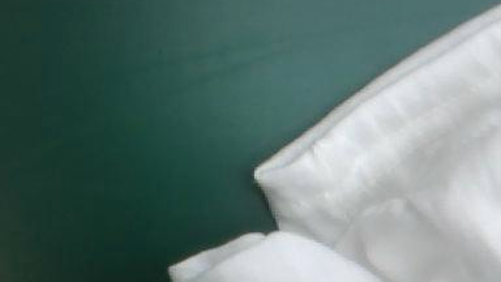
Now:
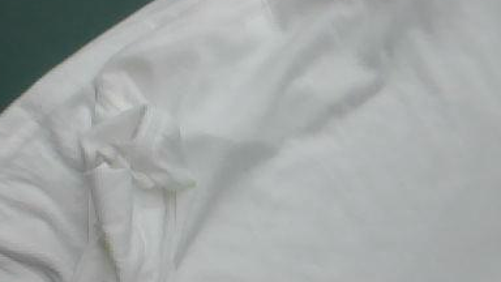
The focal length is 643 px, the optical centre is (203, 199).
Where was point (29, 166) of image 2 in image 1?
out of view
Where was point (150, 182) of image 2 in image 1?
out of view
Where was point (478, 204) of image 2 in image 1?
out of view
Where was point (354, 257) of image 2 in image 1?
out of view
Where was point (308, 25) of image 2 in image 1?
out of view
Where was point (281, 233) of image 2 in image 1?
out of view
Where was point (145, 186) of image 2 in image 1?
out of view
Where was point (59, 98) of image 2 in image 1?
out of view
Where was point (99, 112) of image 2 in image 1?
out of view
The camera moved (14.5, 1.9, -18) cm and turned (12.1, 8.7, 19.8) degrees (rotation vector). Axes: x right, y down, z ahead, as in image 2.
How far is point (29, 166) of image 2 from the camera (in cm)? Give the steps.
Same point in image 1: out of view, so can't triangulate
Depth by eye ≈ 35.7 cm
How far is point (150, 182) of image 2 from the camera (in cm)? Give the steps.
Same point in image 1: out of view, so can't triangulate
Depth by eye ≈ 33.4 cm
